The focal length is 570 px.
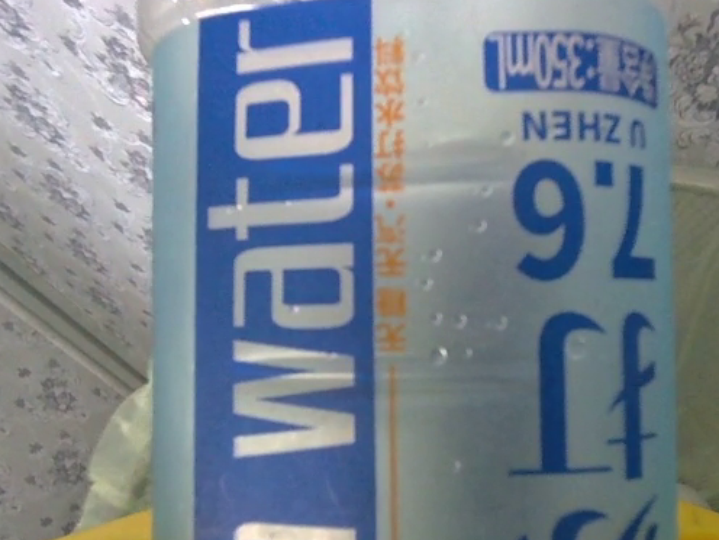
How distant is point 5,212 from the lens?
54.5 centimetres

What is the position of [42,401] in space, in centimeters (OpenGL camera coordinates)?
(-35.9, -15.0, -65.8)

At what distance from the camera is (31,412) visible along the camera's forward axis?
64.8 cm

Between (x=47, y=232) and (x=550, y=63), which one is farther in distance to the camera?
(x=47, y=232)

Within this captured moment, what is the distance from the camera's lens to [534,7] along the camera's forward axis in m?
0.052

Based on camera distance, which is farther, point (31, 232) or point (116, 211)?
point (31, 232)

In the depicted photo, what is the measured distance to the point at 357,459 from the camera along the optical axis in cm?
5.1

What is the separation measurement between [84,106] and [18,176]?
15.1 centimetres

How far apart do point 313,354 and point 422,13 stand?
0.034 meters

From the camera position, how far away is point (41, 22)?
332 mm

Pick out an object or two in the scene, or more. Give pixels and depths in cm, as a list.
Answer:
- blue-labelled bottle (409,308): 5.3 cm

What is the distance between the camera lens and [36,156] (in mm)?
445

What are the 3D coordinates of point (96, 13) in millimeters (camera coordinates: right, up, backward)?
(-138, 134, -310)

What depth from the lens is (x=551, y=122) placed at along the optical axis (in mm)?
52

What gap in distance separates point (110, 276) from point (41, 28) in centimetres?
27.2

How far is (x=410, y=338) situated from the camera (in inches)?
2.05
